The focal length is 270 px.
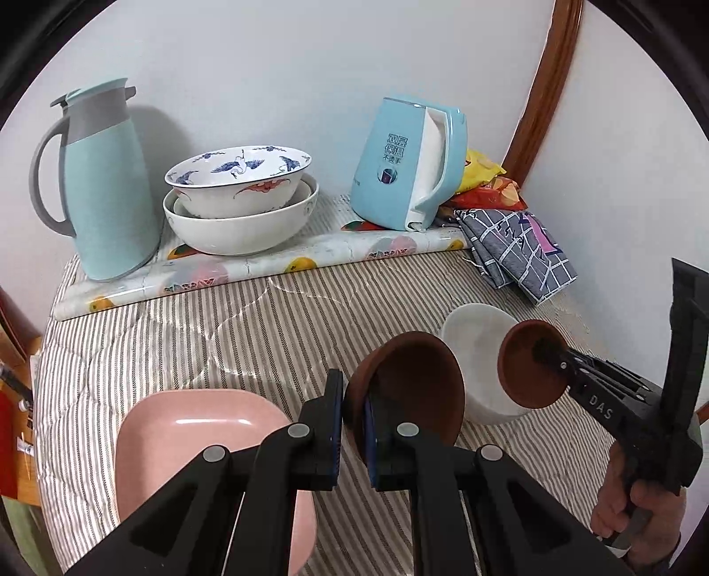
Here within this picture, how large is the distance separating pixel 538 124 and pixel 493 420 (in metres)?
0.72

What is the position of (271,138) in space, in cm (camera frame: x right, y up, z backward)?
(-12.1, 25.9, -34.4)

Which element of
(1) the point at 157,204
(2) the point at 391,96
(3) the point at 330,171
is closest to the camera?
(2) the point at 391,96

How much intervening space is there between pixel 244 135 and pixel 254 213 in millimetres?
181

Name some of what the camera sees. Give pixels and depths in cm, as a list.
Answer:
- pink plate [191, 425]: 16.8 cm

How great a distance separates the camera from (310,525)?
0.12 meters

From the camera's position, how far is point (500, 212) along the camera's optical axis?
0.41 metres

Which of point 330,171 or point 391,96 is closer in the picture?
point 391,96

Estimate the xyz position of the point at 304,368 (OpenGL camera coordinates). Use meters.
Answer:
(-0.042, -0.055, -0.242)

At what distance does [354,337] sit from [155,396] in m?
0.19

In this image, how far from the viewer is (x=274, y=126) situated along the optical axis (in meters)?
0.33

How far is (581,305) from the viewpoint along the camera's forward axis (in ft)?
1.42

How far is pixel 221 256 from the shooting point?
28.5 centimetres

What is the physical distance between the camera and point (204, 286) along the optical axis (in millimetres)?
266

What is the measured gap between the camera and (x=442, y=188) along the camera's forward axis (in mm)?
299

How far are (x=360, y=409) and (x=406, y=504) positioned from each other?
0.15m

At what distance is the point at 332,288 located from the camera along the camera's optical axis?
312 mm

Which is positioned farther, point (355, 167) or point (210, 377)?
point (355, 167)
